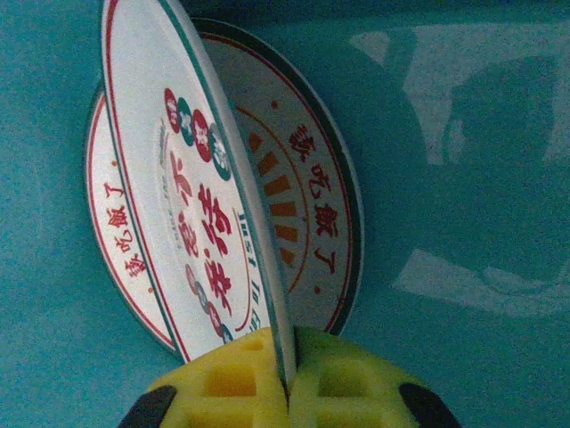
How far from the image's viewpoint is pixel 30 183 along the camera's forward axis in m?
0.202

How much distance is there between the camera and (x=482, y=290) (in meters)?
0.136

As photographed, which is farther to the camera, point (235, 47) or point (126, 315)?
point (126, 315)

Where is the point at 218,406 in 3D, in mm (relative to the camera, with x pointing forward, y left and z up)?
(58, 10, -32)

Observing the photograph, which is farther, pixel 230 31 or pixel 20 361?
pixel 20 361

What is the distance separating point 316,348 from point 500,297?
9.5 centimetres

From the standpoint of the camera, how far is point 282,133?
142mm

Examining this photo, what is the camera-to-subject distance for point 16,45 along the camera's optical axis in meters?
0.171

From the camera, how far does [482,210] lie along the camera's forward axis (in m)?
0.129

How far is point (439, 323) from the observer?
5.82 inches

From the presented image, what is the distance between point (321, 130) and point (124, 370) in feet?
0.570

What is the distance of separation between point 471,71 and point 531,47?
0.017 metres

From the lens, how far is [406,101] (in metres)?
0.134

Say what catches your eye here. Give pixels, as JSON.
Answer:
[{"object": "white plate", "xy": [169, 160]}, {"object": "orange sunburst plate", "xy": [303, 178]}]

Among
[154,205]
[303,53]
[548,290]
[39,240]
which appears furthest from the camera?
[39,240]

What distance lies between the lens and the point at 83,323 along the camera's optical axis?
222 mm

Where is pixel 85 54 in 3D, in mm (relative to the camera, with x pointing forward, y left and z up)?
(191, 108, 88)

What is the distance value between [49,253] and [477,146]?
0.238 m
